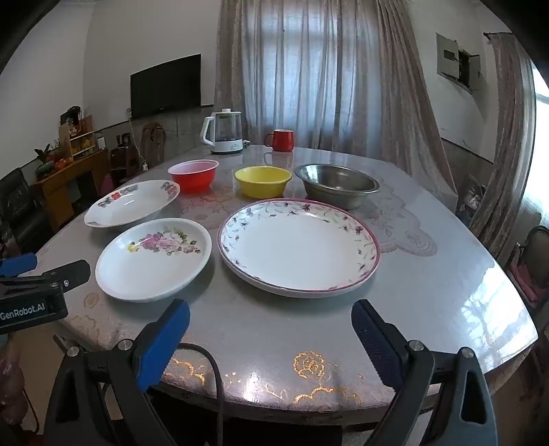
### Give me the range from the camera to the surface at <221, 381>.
Around 0.136 m.

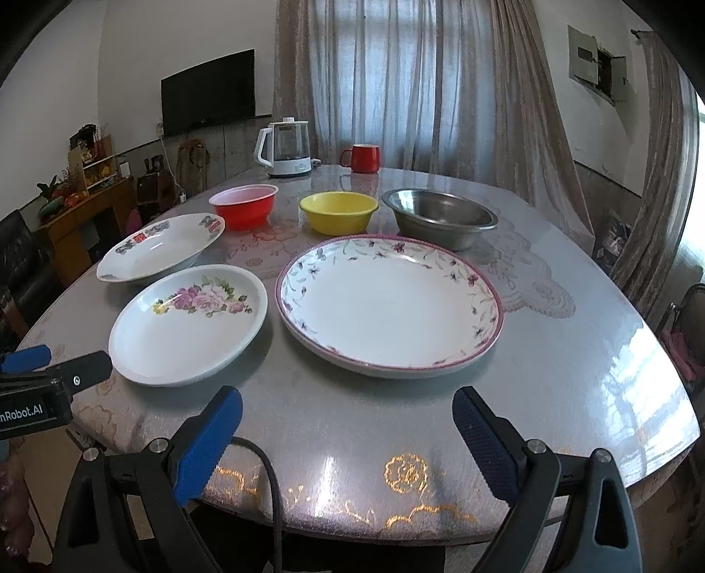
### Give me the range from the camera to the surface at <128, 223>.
Around 2.031 m.

